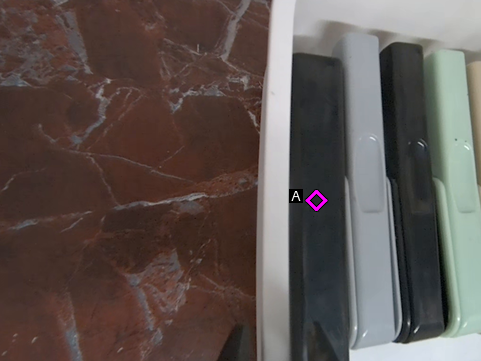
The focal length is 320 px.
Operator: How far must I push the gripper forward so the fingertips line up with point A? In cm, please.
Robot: 5 cm ahead.
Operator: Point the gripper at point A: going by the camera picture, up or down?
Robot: I'd say up.
